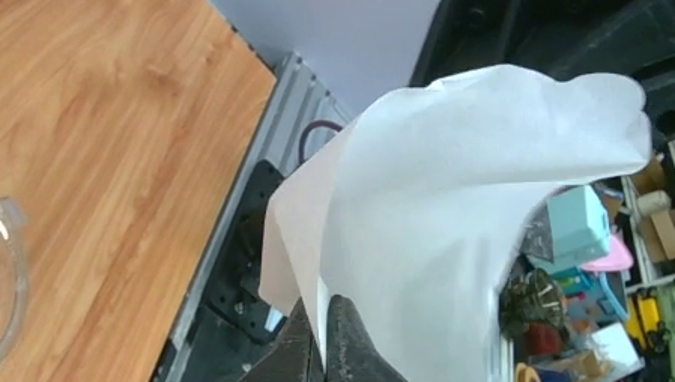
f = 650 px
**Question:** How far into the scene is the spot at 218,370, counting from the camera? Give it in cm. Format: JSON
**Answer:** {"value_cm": 54.6}

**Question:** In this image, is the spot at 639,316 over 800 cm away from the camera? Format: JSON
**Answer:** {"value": false}

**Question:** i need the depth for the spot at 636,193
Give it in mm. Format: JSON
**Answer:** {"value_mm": 4906}

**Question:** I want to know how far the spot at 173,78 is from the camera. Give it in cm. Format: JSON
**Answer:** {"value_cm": 65.3}

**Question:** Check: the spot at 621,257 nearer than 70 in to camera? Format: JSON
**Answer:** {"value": false}

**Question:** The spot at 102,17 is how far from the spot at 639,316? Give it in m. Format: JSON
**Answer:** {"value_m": 4.418}

